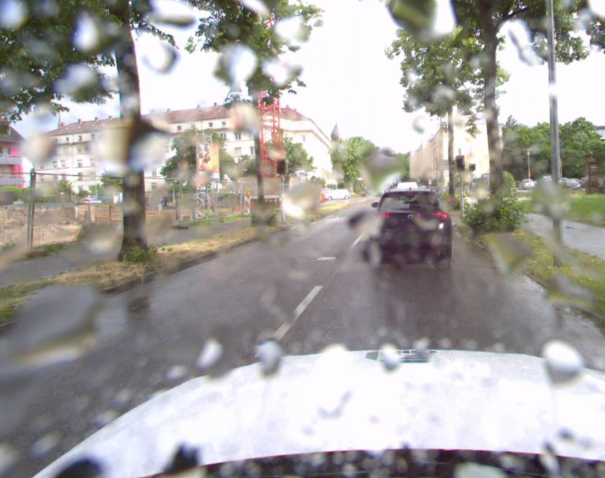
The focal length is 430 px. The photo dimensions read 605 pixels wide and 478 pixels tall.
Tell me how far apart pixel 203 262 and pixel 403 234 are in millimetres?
4920

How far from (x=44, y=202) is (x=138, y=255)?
7011 cm

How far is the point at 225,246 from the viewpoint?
42.5ft

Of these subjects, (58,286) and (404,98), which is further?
(404,98)

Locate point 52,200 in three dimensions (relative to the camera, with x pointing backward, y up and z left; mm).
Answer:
(-71623, 6040, 34728)

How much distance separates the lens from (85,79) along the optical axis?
7.89m

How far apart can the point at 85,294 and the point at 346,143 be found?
72.8 meters

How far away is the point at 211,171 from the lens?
2778cm

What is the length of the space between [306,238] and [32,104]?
8100 millimetres

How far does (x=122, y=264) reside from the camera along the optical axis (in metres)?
9.47

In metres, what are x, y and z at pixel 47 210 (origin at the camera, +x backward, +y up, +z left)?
(-62.32, 3.97, 30.70)

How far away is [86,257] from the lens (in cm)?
1147

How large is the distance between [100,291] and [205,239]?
6.21 meters

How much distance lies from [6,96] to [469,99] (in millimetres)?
21409

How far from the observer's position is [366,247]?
345 inches

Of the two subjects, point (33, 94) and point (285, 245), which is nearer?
point (33, 94)

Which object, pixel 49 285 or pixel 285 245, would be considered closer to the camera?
pixel 49 285

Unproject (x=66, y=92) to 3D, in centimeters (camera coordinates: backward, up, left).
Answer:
(-819, 252, 389)

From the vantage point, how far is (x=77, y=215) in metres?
66.8

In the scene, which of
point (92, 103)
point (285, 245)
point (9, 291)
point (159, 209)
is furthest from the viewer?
point (159, 209)

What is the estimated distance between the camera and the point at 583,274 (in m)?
6.14

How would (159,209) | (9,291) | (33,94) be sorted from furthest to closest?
1. (159,209)
2. (33,94)
3. (9,291)

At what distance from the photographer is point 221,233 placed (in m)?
15.8
